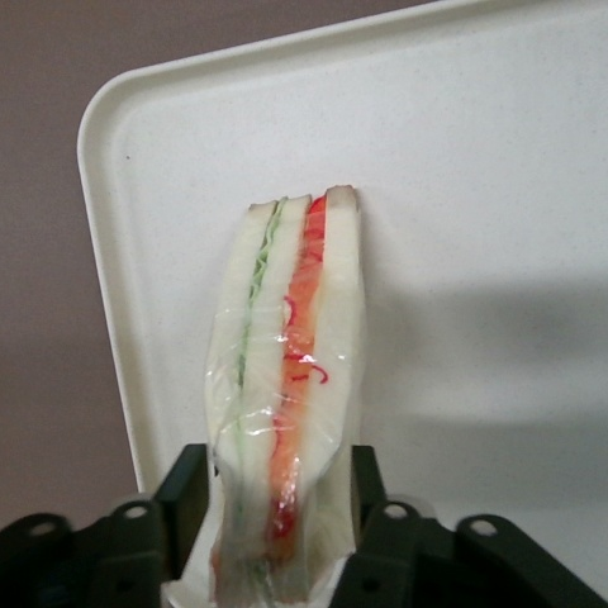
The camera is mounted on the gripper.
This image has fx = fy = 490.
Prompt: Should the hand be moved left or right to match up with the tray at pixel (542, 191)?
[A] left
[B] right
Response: B

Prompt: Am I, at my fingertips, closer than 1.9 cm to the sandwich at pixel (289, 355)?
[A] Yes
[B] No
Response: B

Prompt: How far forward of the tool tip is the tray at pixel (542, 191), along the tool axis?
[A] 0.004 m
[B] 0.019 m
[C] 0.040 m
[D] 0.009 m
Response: C

